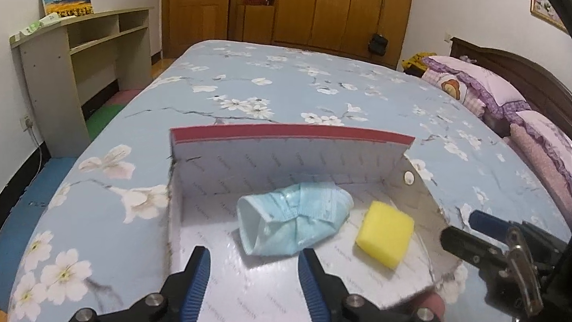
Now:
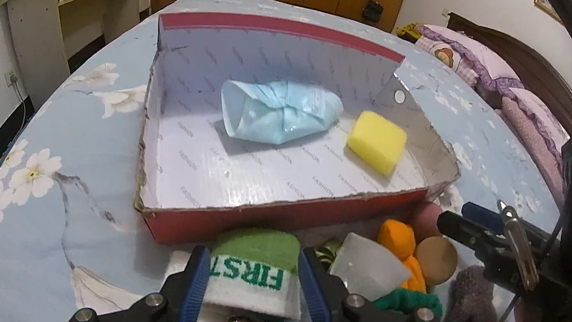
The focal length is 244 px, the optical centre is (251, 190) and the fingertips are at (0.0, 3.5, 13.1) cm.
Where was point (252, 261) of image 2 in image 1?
out of view
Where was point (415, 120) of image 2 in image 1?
[423, 201]
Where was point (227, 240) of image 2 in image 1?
out of view
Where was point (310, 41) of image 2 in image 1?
[321, 141]
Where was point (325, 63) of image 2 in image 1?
[336, 157]
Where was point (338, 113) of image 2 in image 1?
[348, 209]
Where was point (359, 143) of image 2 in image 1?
[367, 244]
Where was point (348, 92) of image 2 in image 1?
[358, 179]
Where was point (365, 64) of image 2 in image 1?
[376, 152]
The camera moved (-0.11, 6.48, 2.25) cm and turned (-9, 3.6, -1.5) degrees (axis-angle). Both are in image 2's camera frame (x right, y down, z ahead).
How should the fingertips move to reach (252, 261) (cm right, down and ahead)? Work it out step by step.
Same point in image 1: out of view, so can't triangulate
Depth ~ 12.2 cm
Right of the camera = (x - centre x) * depth / focal length = (252 - 251) * 12.2 / 244 = 0.0 cm
Down from the camera = (y - centre y) * depth / focal length = (261 - 190) * 12.2 / 244 = 3.5 cm
From the fingertips = (right, down, depth) - fingertips = (0.0, 3.5, 12.2) - (0.0, 3.5, 13.1) = (0.0, 0.0, -0.9) cm
Between the fingers? yes
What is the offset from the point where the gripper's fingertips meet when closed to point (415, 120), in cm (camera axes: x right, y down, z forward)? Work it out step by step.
Same point in image 1: (423, 201)
Lens distortion: too large to triangulate
Depth ~ 23.3 cm
Right of the camera ~ 19.4 cm
Down from the camera ~ -8.4 cm
From the fingertips = (right, down, depth) - fingertips = (19.4, -8.4, 23.3) - (0.0, 3.5, 13.1) = (19.4, -11.9, 10.2) cm
Between the fingers? no
